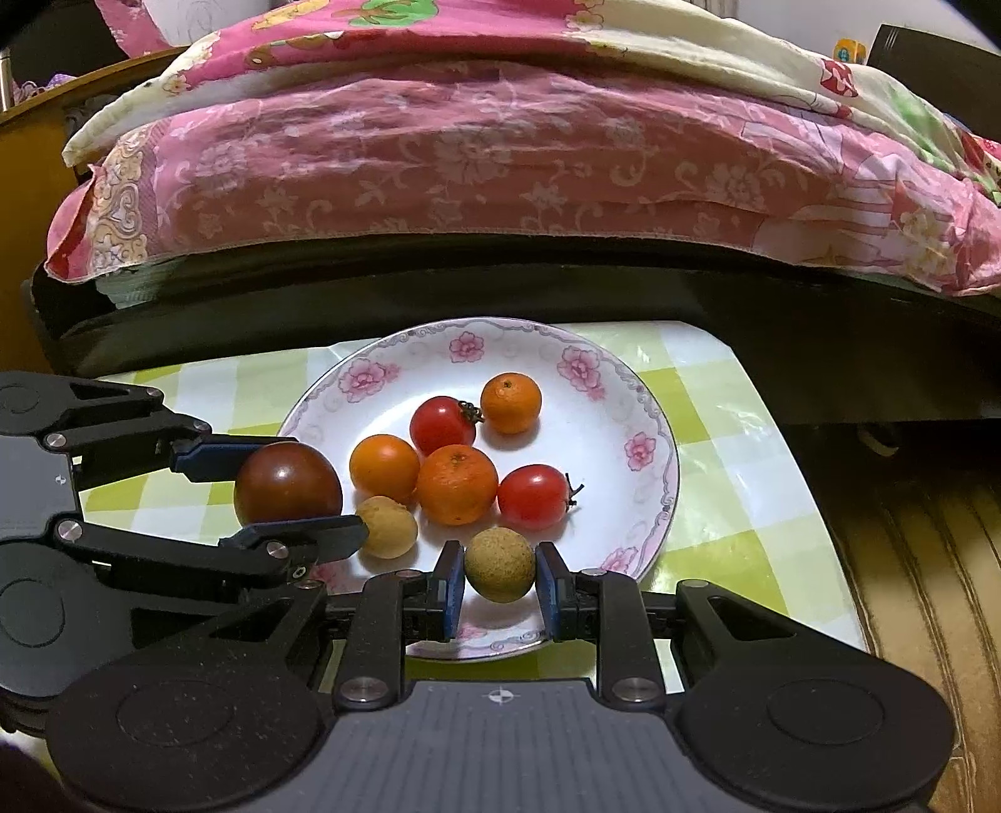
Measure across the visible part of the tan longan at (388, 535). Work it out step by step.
Real size ≈ 2.6 cm
Edge pixels: (384, 496), (392, 560)
Size in pixels = sqrt((392 - 384)^2 + (560 - 496)^2) = 64 px
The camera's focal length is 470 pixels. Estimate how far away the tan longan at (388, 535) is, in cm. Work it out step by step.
Distance from the camera = focal length * real size / size in pixels = 470 * 2.6 / 64 = 19.1 cm
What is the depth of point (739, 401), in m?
0.243
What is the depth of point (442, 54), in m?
0.212
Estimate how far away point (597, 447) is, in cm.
22.0
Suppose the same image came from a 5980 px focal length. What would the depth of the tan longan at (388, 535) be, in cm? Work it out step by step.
Distance from the camera = focal length * real size / size in pixels = 5980 * 2.6 / 64 = 242.9 cm
